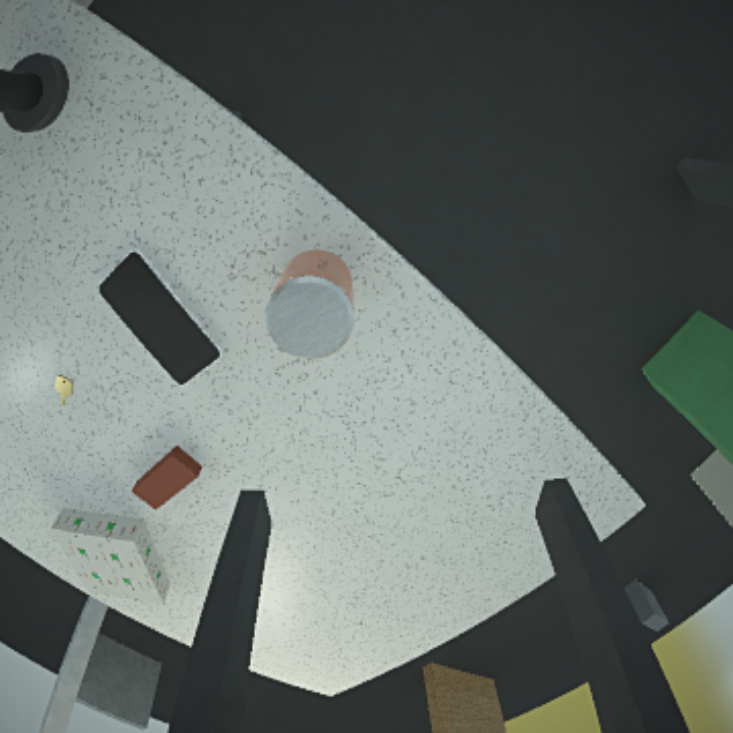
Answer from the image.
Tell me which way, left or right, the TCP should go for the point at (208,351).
Left.
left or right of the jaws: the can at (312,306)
Left.
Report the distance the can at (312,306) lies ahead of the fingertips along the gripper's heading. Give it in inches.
9.8 inches.
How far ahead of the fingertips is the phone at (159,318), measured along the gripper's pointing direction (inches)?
13.4 inches.
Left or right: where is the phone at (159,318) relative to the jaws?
Left.
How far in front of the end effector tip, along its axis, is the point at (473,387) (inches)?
14.0 inches.
